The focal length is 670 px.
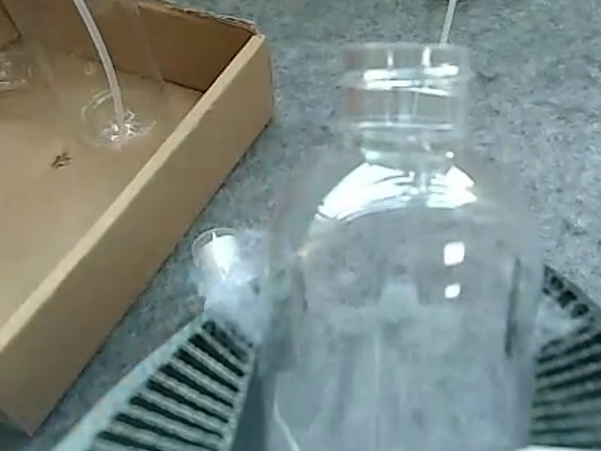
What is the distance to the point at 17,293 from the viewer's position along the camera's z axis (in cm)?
23.9

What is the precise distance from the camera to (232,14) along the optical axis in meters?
0.33

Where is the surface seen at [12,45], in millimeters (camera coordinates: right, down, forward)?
(-135, -85, 320)

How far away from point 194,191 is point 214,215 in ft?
0.05

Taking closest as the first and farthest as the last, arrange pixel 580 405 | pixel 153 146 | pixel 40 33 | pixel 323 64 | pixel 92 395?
1. pixel 580 405
2. pixel 92 395
3. pixel 40 33
4. pixel 153 146
5. pixel 323 64

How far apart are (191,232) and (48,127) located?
90 millimetres

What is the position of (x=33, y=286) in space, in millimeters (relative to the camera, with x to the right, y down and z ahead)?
(-92, 21, 240)

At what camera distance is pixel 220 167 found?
0.834ft

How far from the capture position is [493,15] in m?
0.31

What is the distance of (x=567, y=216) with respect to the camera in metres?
0.24

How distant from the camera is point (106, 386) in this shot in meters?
0.22

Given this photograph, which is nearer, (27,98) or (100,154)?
(100,154)

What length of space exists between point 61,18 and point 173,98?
6.7 cm

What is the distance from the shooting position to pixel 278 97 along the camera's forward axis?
29.0 centimetres

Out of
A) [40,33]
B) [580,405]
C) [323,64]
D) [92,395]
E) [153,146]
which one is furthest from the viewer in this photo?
[323,64]

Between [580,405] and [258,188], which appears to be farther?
[258,188]

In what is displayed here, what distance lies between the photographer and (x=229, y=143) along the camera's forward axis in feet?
0.83

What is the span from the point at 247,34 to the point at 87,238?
0.10 meters

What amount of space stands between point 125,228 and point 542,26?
211 millimetres

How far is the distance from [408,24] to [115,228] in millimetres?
179

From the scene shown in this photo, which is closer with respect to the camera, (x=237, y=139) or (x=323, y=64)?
(x=237, y=139)

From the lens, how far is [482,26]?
0.31 metres

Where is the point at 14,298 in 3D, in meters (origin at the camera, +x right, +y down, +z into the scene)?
(-0.098, 0.025, 0.238)
